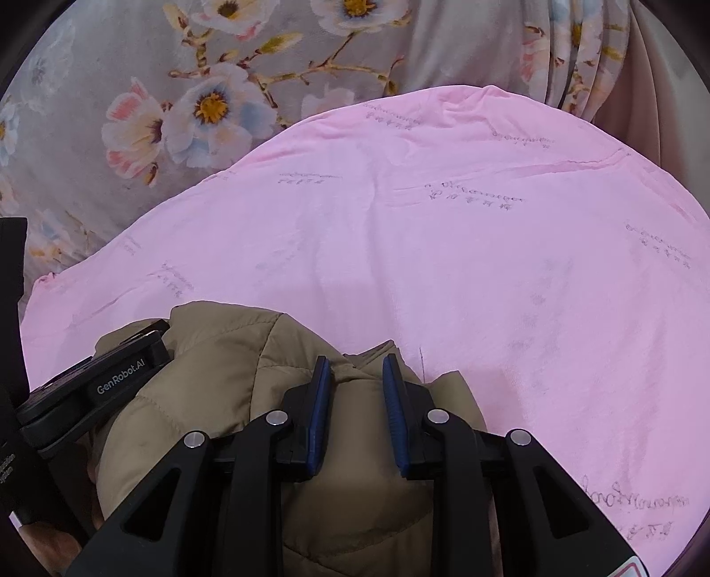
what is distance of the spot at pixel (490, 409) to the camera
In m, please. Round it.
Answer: Maybe 0.11 m.
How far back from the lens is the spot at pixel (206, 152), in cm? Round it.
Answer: 42 cm, roughly.
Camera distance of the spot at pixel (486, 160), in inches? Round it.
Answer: Roughly 11 in.
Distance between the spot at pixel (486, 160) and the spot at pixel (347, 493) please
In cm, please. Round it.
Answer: My estimate is 34 cm.
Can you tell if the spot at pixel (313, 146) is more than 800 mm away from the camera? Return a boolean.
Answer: false
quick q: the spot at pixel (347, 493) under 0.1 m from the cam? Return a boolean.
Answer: true
